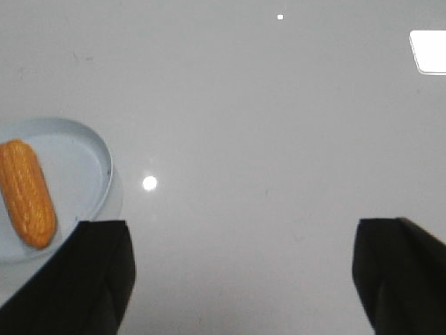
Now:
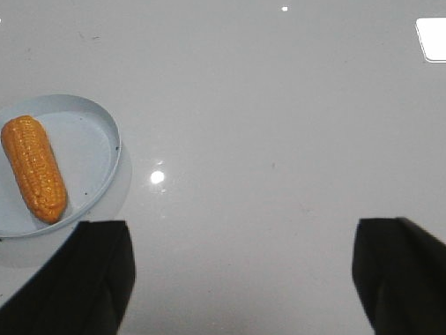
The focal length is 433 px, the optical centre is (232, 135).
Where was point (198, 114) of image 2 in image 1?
[190, 133]
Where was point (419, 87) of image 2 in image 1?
[413, 103]
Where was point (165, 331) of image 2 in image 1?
out of view
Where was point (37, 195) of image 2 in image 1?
[26, 221]
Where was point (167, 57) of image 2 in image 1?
[158, 75]
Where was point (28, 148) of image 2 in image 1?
[18, 174]
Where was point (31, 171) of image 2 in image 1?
[20, 197]
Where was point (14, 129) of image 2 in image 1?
[4, 154]
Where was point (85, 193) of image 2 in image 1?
[76, 218]
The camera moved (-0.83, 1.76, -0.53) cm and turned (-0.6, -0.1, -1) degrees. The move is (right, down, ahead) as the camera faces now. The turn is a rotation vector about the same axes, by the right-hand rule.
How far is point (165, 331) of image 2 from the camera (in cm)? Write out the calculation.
In image 1: out of view, so can't triangulate
Estimated depth ≈ 37.8 cm
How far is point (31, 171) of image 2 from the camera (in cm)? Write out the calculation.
In image 1: (20, 197)
Lens distortion: small
Without the rotation = (20, 197) rotated by (0.6, 0.1, 1) degrees = (20, 189)
Parallax in y = 189 − 171 = 18 px
Pixels from centre = 189 − 135 = 54 px
Depth = (focal length × move down − pixels from centre × move ahead) / parallax = (433 × 1.76 − 54 × (-0.53)) / 18 = (762.08 − (-28.62)) / 18 = 790.7 / 18 = 43.9 cm
